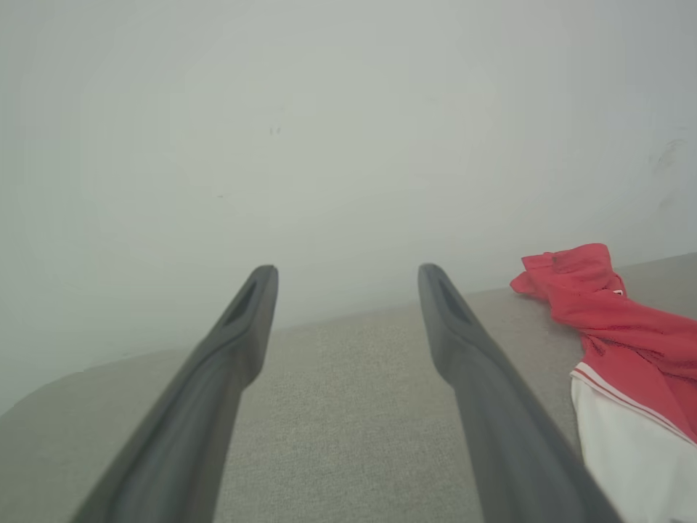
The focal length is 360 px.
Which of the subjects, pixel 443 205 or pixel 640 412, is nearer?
pixel 640 412

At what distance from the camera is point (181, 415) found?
0.065 metres

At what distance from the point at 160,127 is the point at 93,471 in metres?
0.466

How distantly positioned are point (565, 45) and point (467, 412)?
0.728 metres

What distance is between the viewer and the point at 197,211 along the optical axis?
0.602 m

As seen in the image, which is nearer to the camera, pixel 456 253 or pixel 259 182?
pixel 259 182

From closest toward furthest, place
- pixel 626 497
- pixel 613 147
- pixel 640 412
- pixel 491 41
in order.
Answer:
pixel 626 497, pixel 640 412, pixel 491 41, pixel 613 147

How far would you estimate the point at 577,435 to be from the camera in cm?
26.2

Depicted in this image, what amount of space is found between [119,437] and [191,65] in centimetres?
49.8

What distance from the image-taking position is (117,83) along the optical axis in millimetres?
526

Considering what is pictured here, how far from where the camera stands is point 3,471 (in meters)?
0.327

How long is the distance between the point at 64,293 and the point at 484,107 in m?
0.795

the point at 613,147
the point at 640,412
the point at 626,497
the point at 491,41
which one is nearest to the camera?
the point at 626,497

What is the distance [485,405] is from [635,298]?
0.482 metres

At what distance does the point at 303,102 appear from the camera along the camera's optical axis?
0.561 meters

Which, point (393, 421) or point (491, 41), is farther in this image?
point (491, 41)

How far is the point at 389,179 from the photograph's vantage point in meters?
0.617

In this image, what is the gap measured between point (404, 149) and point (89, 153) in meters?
0.503

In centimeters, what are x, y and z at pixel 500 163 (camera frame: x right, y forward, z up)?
(27.4, 62.9, 17.7)

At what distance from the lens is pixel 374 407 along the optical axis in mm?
322

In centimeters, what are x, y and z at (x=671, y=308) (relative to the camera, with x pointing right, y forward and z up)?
(37.0, 38.6, -5.4)

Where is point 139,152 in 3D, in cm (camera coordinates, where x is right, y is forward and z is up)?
(-33.0, 56.2, 17.1)

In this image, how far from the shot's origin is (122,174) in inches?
22.45
